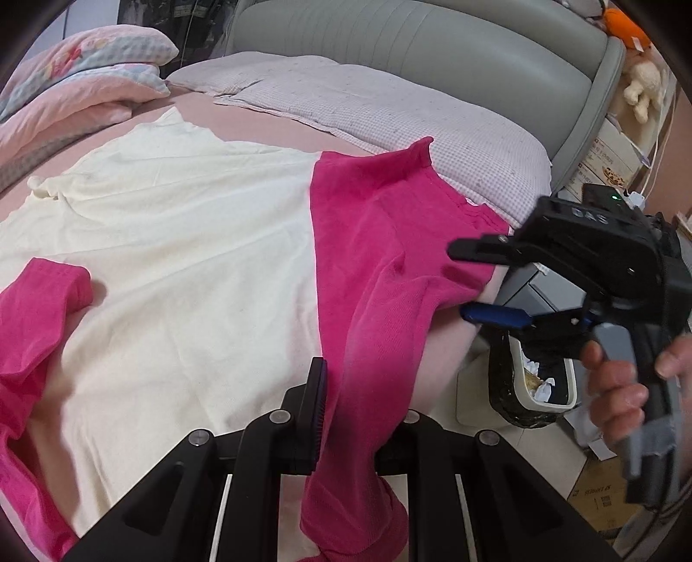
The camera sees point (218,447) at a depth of 6.7 cm.
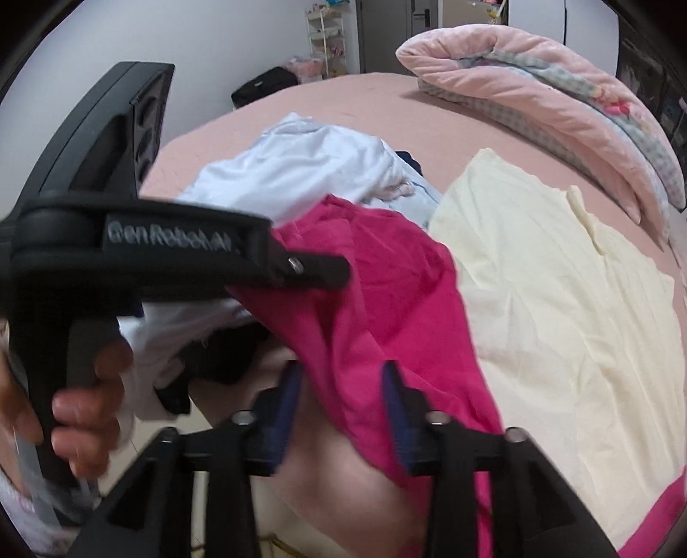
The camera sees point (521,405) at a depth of 14.4 cm.
